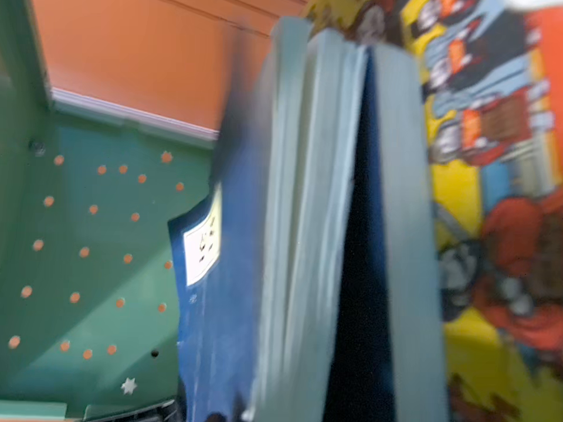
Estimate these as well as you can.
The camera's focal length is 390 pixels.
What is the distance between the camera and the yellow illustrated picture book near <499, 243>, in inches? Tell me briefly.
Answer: The z-distance from the camera to the yellow illustrated picture book near <499, 243> is 3.0 inches.
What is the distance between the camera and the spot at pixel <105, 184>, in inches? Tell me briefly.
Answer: The z-distance from the camera to the spot at pixel <105, 184> is 11.7 inches.
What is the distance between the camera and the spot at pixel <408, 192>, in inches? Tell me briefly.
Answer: The z-distance from the camera to the spot at pixel <408, 192> is 3.5 inches.
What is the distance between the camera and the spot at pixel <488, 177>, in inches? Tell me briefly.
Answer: The z-distance from the camera to the spot at pixel <488, 177> is 3.1 inches.
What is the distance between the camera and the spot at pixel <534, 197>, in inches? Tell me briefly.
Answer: The z-distance from the camera to the spot at pixel <534, 197> is 2.7 inches.
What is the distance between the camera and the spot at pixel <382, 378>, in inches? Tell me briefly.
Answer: The z-distance from the camera to the spot at pixel <382, 378> is 3.2 inches.
